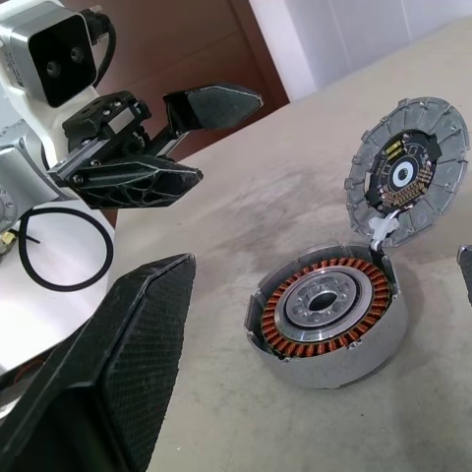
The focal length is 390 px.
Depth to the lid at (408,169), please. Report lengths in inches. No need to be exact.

7 in

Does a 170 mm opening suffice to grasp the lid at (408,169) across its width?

yep

